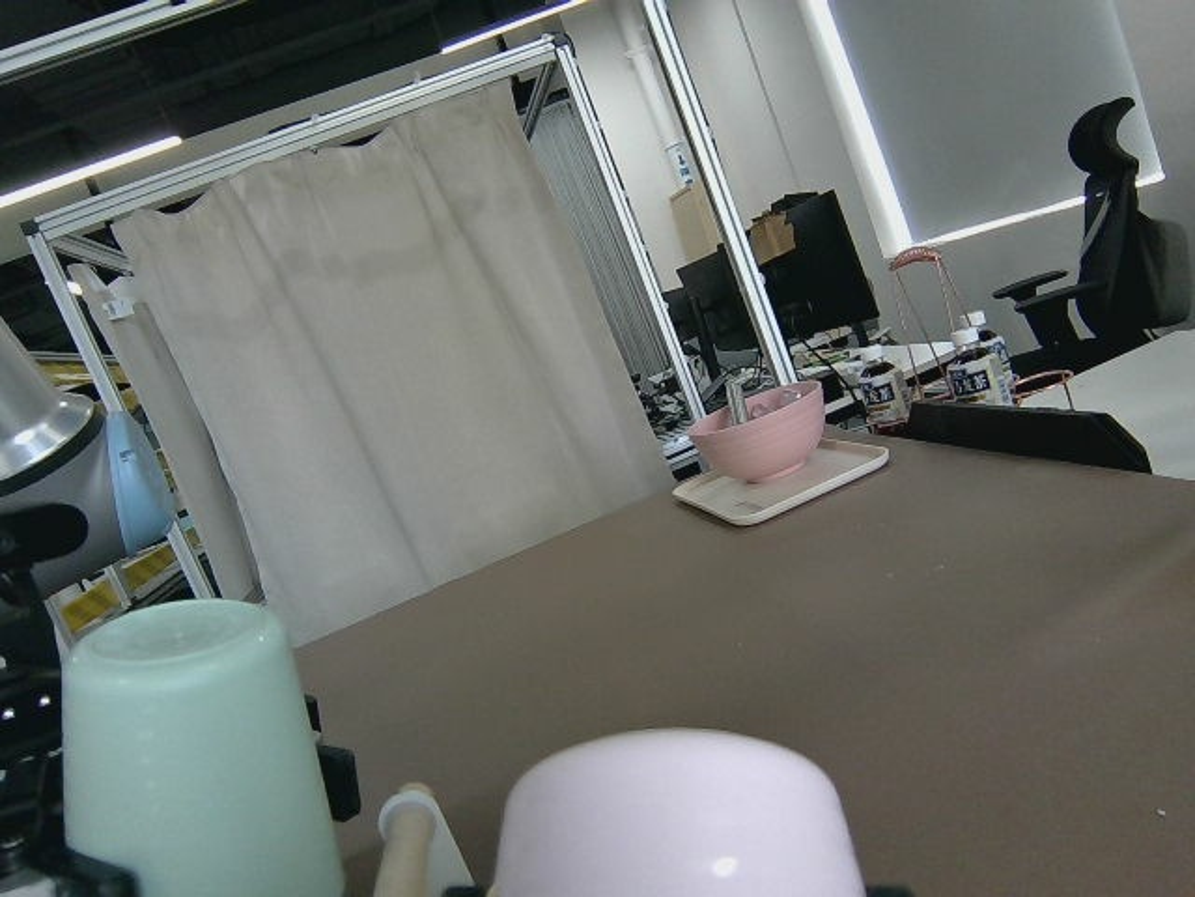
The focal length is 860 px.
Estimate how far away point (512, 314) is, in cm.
191.9
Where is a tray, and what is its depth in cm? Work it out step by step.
Position in the image: (835, 462)
Endpoints: (698, 507), (888, 453)
Apparent span = √((888 - 698)² + (507 - 453)²) = 198 px
Physical span ≈ 25.2 cm
Distance = focal length · physical span / apparent span = 860 · 25.2 / 198 = 109.5 cm
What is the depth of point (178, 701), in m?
0.239
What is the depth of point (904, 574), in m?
0.735
